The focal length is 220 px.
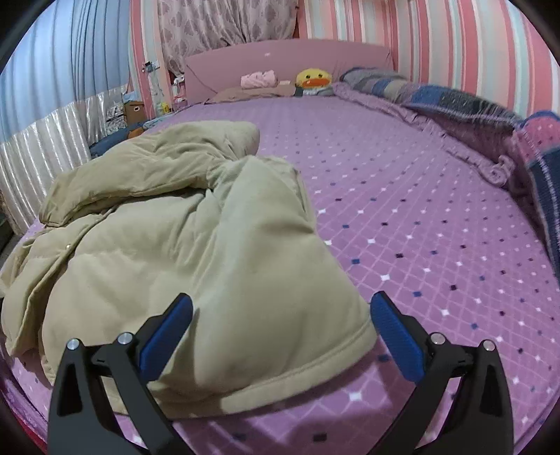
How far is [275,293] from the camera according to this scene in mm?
110

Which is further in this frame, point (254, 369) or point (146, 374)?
point (254, 369)

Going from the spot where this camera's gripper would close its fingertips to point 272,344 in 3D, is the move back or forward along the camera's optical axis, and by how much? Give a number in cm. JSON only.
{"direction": "back", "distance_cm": 2.9}

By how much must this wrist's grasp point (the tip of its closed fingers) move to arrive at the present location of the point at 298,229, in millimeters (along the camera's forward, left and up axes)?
(4, -11, 38)

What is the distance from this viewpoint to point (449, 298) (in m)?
0.16

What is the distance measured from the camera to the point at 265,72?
1.45 m

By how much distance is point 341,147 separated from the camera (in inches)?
18.12

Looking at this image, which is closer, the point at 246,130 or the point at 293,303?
the point at 293,303

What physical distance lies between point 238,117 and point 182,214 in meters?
0.78

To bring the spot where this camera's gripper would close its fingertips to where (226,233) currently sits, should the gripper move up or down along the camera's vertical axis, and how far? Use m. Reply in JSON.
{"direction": "up", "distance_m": 0.035}

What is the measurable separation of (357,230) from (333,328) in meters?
0.17

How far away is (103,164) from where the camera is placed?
0.26 meters

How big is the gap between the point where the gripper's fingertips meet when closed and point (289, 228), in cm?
3.9

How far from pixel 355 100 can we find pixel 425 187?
3.282ft

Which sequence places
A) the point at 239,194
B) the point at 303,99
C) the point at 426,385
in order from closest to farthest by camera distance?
1. the point at 426,385
2. the point at 239,194
3. the point at 303,99

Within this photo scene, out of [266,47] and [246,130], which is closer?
[246,130]

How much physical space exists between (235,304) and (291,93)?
5.401ft

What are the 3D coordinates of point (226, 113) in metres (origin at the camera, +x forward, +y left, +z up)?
(0.934, 0.257, 0.583)

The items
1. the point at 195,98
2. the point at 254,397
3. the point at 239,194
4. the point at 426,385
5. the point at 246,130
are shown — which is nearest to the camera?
the point at 426,385

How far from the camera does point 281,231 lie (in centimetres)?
12.8

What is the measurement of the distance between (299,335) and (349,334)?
0.03 meters

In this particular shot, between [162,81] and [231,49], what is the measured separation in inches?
32.66

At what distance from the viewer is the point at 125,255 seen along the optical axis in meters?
0.17

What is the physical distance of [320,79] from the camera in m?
1.38

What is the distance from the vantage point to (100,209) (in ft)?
0.79

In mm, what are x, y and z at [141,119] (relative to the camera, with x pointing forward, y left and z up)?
(1761, 1488, 1214)

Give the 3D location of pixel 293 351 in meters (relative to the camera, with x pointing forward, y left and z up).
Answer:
(0.101, -0.007, -0.063)
